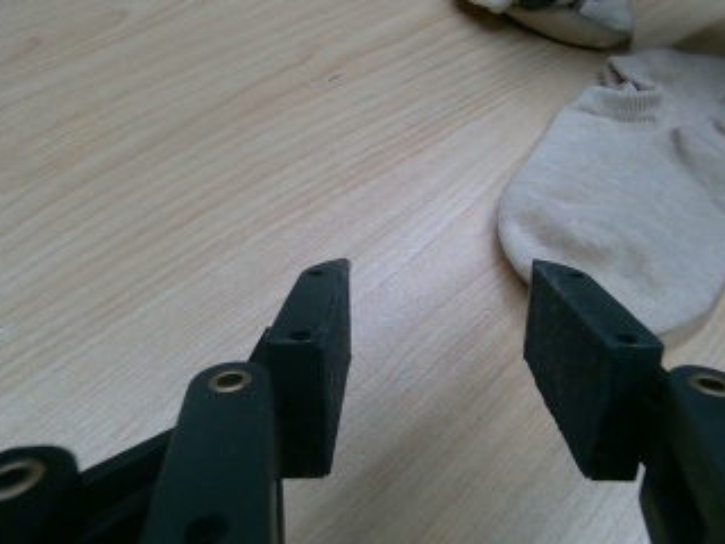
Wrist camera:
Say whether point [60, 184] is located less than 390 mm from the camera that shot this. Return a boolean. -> true
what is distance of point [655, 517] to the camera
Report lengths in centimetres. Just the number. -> 6
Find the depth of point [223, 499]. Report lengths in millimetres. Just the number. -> 50
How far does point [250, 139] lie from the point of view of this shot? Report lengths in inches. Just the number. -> 8
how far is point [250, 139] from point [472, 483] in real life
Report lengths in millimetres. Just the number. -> 154
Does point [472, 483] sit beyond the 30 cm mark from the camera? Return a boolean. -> false
